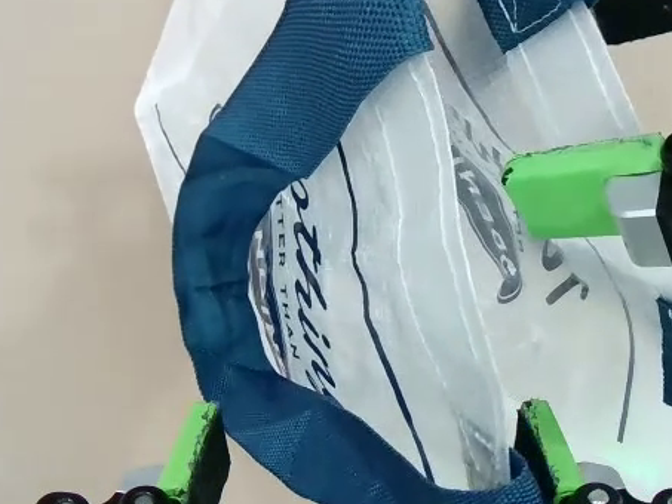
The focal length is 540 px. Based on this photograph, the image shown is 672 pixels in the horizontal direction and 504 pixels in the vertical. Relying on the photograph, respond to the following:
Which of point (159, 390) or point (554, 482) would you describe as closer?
point (554, 482)

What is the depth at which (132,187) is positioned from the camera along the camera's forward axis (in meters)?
0.340

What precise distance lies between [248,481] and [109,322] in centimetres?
15.8

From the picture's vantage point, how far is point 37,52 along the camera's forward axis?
309 mm

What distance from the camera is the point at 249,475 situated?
38.2cm

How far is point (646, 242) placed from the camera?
0.095 metres

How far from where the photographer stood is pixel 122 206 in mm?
339

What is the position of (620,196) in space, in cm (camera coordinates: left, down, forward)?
(-5.7, -1.1, 9.7)

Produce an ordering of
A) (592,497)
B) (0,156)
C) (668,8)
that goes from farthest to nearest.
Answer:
(0,156), (668,8), (592,497)

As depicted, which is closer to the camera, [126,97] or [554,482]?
[554,482]

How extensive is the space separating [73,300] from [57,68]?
0.155 m

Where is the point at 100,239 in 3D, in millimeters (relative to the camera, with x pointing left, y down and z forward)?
(157, -8, 336)

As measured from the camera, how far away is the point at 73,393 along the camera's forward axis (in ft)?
1.100

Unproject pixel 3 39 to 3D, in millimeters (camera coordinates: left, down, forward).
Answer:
(229, -143, 299)

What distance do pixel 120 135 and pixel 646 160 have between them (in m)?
0.321

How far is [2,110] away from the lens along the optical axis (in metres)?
0.305

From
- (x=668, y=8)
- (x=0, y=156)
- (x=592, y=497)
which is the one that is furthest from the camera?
(x=0, y=156)

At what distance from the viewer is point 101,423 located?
343 mm

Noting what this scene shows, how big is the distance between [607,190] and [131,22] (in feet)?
1.095

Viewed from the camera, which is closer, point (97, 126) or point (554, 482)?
point (554, 482)

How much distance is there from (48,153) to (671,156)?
34.7 centimetres

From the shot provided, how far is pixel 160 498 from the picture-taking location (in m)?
0.100

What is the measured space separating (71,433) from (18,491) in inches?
2.72
